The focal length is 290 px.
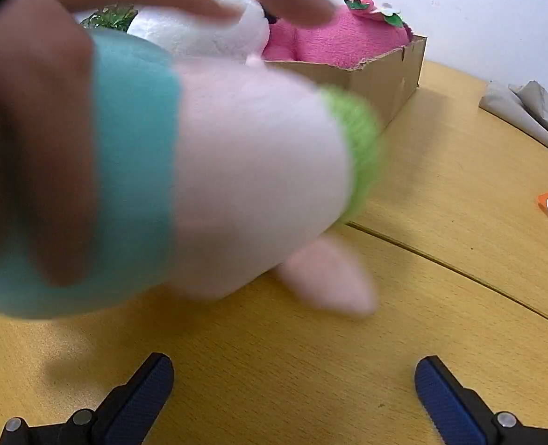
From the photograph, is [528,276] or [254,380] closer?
[254,380]

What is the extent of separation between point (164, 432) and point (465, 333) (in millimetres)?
149

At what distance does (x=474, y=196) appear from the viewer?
189mm

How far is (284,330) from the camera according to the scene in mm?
122

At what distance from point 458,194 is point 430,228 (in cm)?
5.6

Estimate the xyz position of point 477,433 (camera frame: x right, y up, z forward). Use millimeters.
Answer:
(56, -55, 47)

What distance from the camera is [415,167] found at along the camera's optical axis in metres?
0.214

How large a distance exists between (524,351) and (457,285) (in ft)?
0.187

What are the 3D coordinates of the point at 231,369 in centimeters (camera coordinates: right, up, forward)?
(-1.9, -6.2, 11.0)

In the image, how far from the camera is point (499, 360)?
0.098 meters

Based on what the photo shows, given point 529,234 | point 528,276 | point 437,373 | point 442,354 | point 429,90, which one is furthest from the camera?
point 429,90

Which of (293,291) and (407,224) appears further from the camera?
(407,224)

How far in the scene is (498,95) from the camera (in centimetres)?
35.2

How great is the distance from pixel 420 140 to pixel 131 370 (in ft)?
0.966

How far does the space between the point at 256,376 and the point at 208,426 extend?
30mm

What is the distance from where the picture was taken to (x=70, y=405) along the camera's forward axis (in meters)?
0.094

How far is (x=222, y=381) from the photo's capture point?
10.6cm

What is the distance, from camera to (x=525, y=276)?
0.133m

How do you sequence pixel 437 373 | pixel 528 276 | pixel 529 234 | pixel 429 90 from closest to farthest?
pixel 437 373 → pixel 528 276 → pixel 529 234 → pixel 429 90

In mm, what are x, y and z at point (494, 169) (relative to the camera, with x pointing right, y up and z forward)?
(214, 63, 222)

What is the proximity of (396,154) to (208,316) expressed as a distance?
7.82 inches

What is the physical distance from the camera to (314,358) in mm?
112

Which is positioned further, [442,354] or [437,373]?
[442,354]
